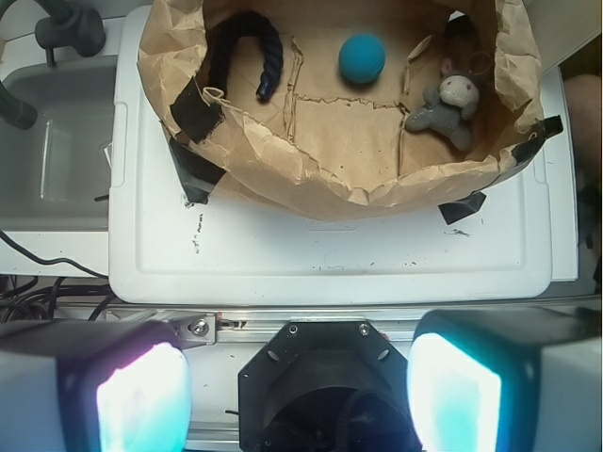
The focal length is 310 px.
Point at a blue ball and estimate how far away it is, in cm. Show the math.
Pixel: (363, 52)
Endpoints: (362, 34), (362, 83)
Span in pixels = 83 - 34 = 49 px
Actual span ≈ 4.1 cm
Depth = focal length · actual span / span in pixels = 310 · 4.1 / 49 = 25.9 cm
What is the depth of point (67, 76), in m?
0.317
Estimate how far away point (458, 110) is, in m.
0.250
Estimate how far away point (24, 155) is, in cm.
35.3
